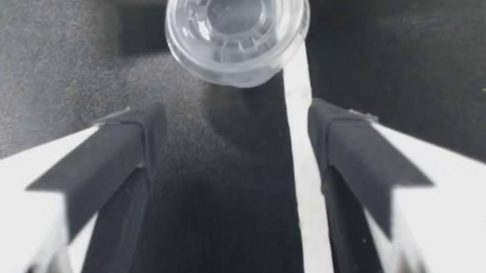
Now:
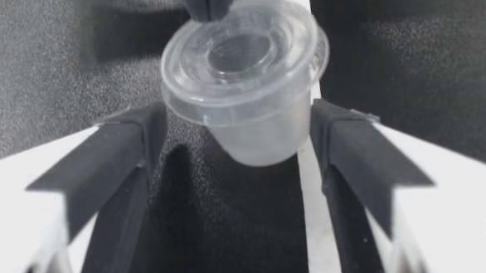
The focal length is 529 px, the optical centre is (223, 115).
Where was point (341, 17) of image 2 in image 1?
out of view
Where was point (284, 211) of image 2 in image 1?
[274, 145]
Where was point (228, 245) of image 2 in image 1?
[226, 175]
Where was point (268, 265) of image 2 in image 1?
[261, 191]
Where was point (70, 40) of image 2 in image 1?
[84, 6]
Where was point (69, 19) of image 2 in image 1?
out of view
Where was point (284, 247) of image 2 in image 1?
[275, 175]
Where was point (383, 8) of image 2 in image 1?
out of view
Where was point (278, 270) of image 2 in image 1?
[270, 194]
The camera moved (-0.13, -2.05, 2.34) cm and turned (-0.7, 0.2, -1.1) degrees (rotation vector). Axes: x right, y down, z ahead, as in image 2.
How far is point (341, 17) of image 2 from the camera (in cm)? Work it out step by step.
Match in image 1: out of view, so can't triangulate
Estimated depth ≈ 17.7 cm
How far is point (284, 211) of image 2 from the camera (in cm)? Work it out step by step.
Match in image 1: (274, 145)
Lens distortion: small
Without the rotation = (274, 145) rotated by (0.7, -0.2, 1.1) degrees = (272, 139)
Shift in y = 139 − 211 = -72 px
Pixels from centre = 139 − 115 = 24 px
Depth = (focal length × move down − pixels from centre × move ahead) ÷ shift = (529 × (-2.05) − 24 × 2.34) ÷ (-72) = (-1084.45 − 56.16) ÷ (-72) = -1140.61 ÷ (-72) = 15.8 cm
